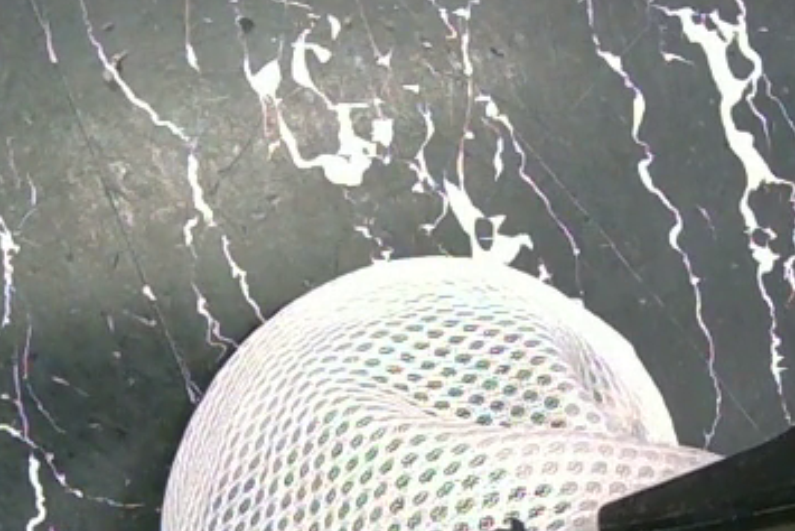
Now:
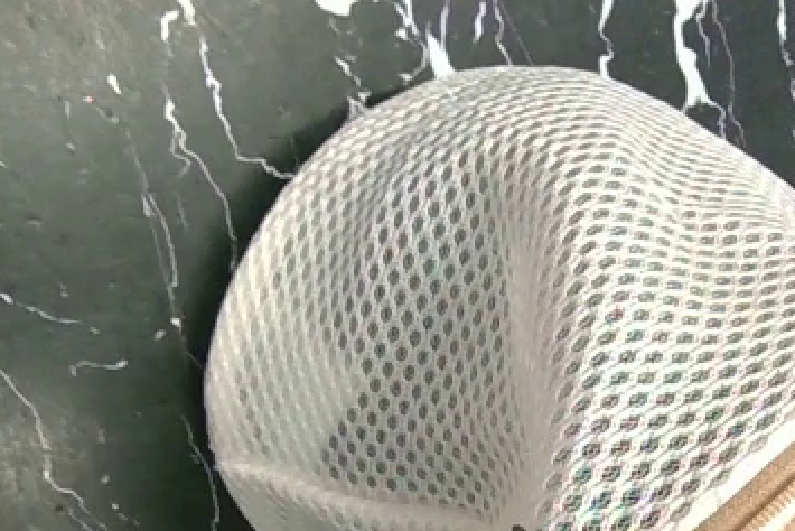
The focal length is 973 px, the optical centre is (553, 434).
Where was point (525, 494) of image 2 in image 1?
out of view
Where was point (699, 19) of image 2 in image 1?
[750, 98]
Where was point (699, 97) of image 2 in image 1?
[763, 178]
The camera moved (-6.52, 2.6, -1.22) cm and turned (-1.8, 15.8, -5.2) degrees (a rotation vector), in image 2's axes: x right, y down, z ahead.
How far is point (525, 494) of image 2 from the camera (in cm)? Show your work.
Same point in image 1: out of view, so can't triangulate
Estimated depth ~ 16.9 cm
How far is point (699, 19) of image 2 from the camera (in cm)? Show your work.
Same point in image 1: (750, 98)
Lens distortion: small
Corrected for the turn = (750, 98) rotated by (1.8, -15.8, 5.2) degrees = (511, 78)
Shift in x = 511 - 699 = -188 px
Pixels from centre = 511 - 553 = -42 px
Depth = (focal length * move right - pixels from centre * move ahead) / shift = (973 * (-6.52) - (-42) * (-1.22)) / (-188) = (-6343.96 - 51.24) / (-188) = -6395.2 / (-188) = 34.0 cm
